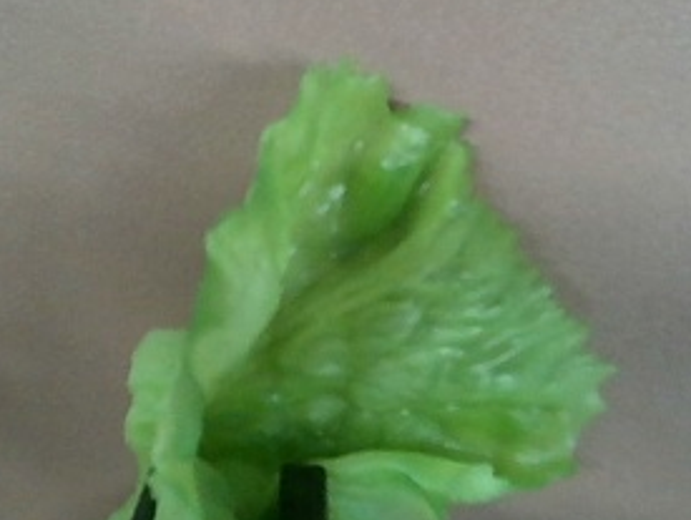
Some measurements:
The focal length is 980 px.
> I'd like the distance from the camera to the leaf at 378,320. I need it in cm.
The leaf at 378,320 sits 15.0 cm from the camera.
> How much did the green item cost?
I can't tell its price from the photo.
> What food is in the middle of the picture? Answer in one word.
Lettuce
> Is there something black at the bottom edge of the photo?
Yes, there is.
